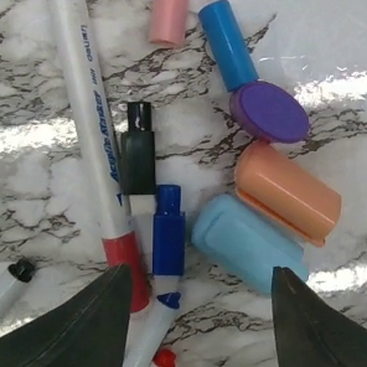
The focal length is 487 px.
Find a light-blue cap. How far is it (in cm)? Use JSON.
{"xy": [247, 242], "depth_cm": 17.5}
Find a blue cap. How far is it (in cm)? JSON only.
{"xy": [227, 44], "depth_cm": 17.0}
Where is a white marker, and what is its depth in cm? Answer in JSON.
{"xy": [94, 143], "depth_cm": 17.4}
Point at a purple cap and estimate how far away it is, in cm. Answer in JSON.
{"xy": [270, 112], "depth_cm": 15.6}
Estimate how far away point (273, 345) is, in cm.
20.3
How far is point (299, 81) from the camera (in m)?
0.185
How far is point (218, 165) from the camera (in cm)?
18.8
